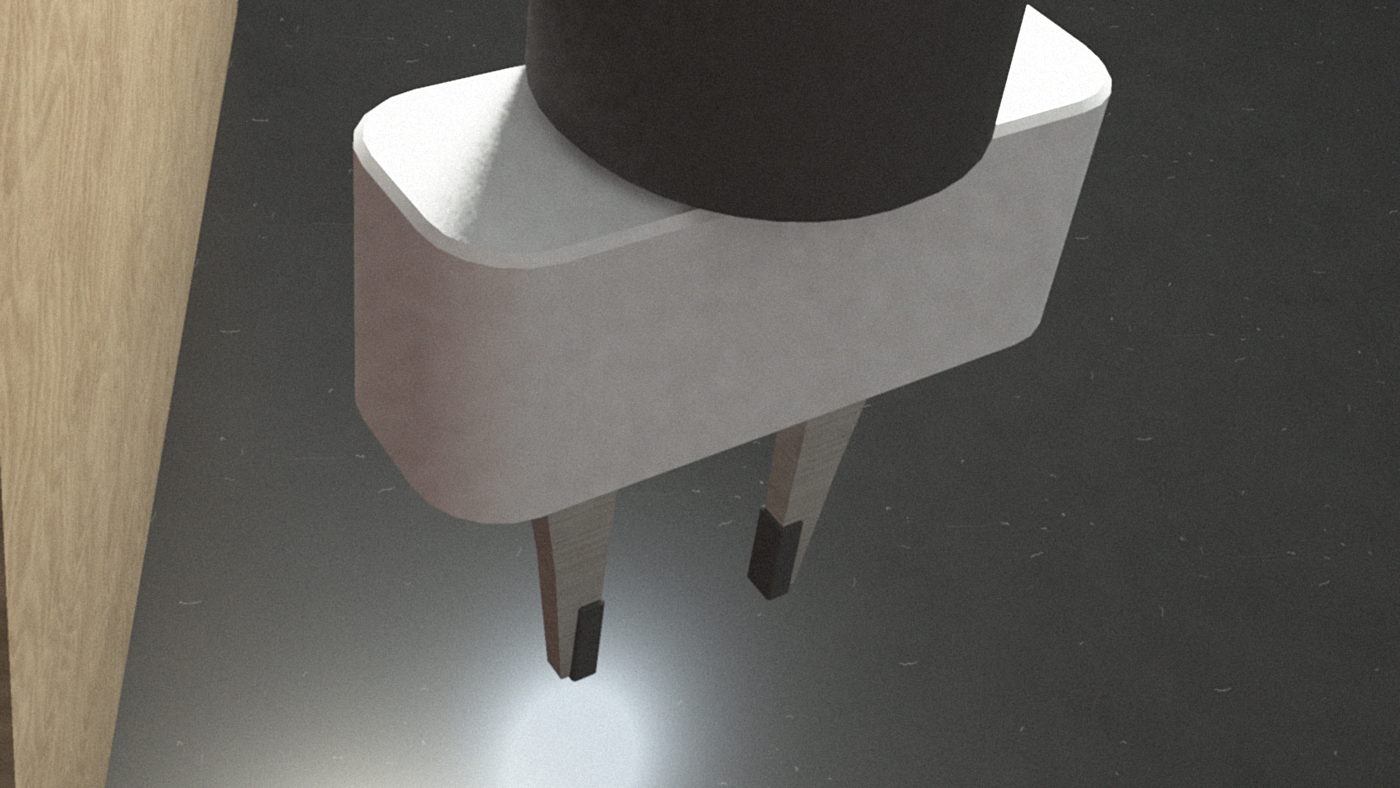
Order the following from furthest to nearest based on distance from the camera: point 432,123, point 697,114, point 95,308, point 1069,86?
point 95,308
point 1069,86
point 432,123
point 697,114

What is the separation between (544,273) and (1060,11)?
6.491 feet

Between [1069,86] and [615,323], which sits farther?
[1069,86]

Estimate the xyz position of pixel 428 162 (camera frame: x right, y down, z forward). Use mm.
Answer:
(-39, -33, 262)

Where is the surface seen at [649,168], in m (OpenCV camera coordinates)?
(-0.007, -0.032, 0.256)

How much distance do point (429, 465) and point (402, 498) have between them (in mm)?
1143

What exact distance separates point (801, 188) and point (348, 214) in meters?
1.392

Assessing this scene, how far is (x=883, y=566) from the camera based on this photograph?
147.4 centimetres

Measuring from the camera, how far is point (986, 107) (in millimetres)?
264

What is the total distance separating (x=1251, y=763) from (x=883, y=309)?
4.059 ft

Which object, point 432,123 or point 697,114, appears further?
point 432,123

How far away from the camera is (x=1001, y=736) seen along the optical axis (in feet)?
4.548

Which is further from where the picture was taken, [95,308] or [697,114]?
[95,308]

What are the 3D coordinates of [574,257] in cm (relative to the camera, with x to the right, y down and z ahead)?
(-1.7, -1.9, 25.1)

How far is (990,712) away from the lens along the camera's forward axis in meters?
1.399

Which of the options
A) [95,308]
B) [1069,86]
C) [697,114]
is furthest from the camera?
[95,308]

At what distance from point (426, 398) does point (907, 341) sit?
0.087m

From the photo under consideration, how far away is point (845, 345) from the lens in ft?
0.983

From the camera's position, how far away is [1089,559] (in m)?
1.536

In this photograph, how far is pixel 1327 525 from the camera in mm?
1638

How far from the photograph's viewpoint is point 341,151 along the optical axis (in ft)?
5.429

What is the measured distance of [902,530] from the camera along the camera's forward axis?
4.941ft

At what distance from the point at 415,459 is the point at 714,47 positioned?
0.082m
